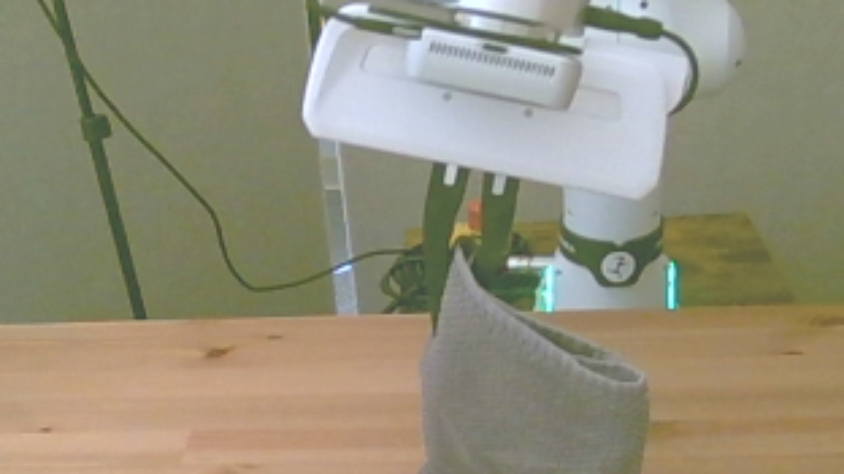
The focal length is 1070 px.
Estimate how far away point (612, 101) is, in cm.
57.3
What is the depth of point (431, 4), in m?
0.55
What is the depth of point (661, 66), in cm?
57.7
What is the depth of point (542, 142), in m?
0.58
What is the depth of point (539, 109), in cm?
57.4
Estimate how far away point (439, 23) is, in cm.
56.0
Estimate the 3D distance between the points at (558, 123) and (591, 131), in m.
0.02
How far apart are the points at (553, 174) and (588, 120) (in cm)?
3.4
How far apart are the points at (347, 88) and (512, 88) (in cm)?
8.9
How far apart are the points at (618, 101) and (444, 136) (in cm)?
9.5
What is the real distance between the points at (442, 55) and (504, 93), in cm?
3.9
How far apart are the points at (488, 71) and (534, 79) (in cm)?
2.5
